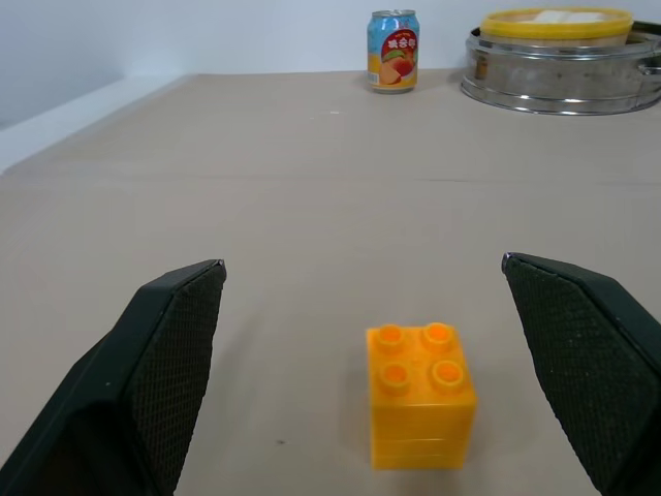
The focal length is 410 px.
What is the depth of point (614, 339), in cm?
6.4
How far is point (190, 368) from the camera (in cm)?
7.8
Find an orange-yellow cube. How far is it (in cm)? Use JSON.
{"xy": [423, 400], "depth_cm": 12.2}
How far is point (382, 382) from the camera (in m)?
0.124
